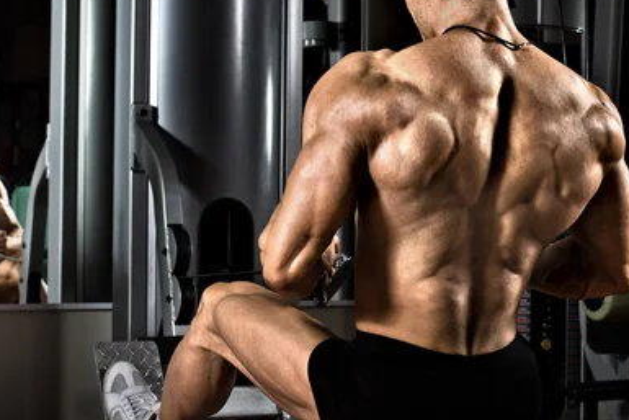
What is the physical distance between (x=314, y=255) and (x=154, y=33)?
194 cm

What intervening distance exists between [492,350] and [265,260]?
401mm

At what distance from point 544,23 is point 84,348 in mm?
1860

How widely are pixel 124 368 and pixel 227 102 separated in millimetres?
1086

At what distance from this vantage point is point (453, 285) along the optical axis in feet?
7.03

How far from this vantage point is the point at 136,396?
9.08ft

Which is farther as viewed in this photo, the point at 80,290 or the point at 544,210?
the point at 80,290

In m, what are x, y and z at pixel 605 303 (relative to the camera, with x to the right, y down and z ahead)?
(0.90, 0.29, 4.14)

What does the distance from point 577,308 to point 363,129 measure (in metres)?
2.13

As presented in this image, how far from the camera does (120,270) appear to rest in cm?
404

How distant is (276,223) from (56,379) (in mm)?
2483

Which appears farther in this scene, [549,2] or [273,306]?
[549,2]

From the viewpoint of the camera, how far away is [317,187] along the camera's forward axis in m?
2.09

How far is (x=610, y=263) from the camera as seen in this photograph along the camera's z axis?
2413 mm

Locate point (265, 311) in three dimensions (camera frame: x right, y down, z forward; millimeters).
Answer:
(-83, 171, 2253)

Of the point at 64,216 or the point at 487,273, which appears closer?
the point at 487,273

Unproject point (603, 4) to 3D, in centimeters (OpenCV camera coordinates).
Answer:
(92, -66, 425)

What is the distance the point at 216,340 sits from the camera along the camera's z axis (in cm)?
231

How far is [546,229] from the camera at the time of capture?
2228 millimetres

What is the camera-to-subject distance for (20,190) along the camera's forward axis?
4.29m

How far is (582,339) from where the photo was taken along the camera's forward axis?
4.65 m
